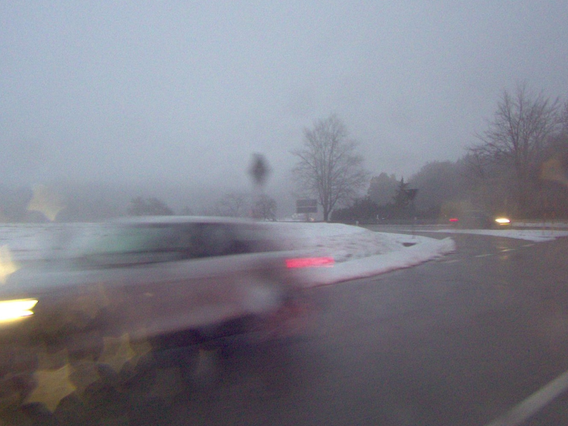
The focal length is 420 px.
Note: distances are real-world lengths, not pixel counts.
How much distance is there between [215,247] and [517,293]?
6.72m

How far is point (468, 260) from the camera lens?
13673 mm

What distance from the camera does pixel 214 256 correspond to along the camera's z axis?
167 inches

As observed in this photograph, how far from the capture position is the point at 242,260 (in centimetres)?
466

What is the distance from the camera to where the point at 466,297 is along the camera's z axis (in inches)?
314

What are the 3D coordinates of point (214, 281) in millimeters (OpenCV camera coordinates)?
(-727, 682, 4307)

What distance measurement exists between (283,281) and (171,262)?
4.67 feet

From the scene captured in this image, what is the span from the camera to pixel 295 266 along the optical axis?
5100mm

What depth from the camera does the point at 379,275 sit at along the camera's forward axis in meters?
11.0

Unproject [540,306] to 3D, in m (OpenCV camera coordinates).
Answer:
(4.24, 1.50, 7.27)

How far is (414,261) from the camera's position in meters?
13.9

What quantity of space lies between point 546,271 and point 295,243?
899cm

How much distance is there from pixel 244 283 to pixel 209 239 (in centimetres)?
63

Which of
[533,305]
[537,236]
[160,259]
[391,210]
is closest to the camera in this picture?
[160,259]

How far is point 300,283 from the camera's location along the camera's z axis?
510 centimetres

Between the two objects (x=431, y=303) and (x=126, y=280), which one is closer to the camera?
(x=126, y=280)

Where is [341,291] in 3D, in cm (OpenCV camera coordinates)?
(75, 101, 566)

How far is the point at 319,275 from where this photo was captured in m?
5.37

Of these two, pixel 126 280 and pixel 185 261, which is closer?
pixel 126 280

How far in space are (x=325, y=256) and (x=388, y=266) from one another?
7.40 metres

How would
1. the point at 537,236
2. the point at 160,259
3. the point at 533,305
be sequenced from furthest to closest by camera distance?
1. the point at 537,236
2. the point at 533,305
3. the point at 160,259

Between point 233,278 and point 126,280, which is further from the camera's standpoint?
point 233,278

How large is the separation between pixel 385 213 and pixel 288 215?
7256 centimetres
